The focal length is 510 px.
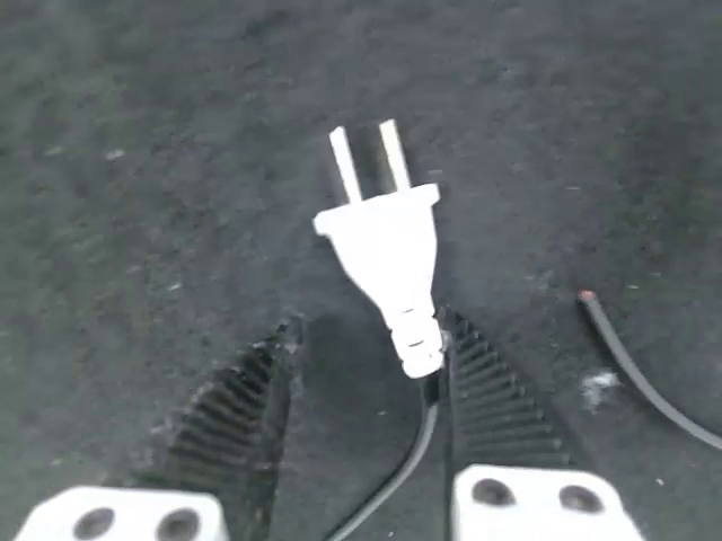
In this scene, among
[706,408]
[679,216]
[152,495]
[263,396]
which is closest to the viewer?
[152,495]

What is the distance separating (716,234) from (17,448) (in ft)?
0.605

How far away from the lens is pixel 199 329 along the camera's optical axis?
0.124 metres

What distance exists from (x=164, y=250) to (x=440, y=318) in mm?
66

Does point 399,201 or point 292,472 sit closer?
point 399,201

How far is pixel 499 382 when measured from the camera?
101 mm

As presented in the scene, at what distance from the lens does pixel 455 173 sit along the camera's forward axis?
0.375 feet

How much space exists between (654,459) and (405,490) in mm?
74

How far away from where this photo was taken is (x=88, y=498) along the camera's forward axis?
0.072 m

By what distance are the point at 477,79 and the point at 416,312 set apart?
51mm

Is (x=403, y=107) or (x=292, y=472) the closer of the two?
(x=403, y=107)

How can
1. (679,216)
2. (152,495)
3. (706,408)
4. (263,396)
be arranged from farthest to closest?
(706,408) > (679,216) > (263,396) > (152,495)

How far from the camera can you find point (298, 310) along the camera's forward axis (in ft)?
0.407

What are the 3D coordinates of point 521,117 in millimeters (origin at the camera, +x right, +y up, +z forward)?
(36, 32, 111)

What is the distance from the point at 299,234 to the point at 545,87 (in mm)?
62

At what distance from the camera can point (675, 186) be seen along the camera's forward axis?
0.391 ft

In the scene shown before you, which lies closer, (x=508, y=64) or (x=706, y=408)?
(x=508, y=64)

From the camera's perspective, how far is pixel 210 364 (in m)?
0.128

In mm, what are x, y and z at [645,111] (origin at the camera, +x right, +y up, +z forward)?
(64, 33, 112)

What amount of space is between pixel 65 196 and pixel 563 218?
11.1cm

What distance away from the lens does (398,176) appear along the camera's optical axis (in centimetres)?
11.3

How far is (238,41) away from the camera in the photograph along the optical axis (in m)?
0.101

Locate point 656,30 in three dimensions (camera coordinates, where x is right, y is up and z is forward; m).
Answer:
(0.062, 0.048, 0.106)
